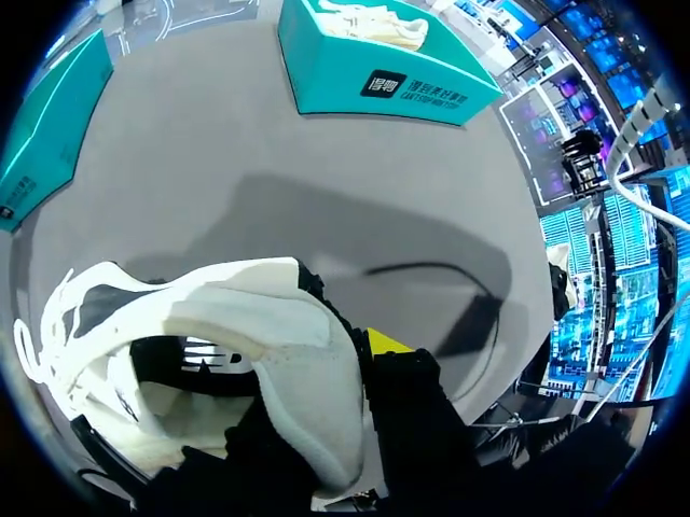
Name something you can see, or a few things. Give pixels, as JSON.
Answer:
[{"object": "sneaker", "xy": [249, 312]}]

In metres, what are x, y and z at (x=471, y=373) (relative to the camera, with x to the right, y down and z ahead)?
(0.215, 0.222, 0.318)

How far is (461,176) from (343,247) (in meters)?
0.282

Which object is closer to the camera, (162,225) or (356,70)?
(162,225)

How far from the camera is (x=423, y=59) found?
0.213 m

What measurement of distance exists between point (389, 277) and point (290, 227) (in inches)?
5.49

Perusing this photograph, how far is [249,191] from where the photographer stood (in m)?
0.248

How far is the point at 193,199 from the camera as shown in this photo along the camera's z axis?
221 millimetres

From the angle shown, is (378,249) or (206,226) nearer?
(206,226)

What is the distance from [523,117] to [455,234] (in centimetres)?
440.1

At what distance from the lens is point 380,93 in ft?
0.914

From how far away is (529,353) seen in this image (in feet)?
1.311

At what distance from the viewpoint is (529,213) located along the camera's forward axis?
1.585 ft

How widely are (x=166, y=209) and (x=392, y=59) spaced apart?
1.092 feet

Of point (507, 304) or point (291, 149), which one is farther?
point (507, 304)

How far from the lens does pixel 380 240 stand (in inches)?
11.66

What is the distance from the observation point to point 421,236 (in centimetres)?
32.2

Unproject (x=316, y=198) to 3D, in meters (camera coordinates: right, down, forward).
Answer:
(-0.041, -0.061, 0.275)
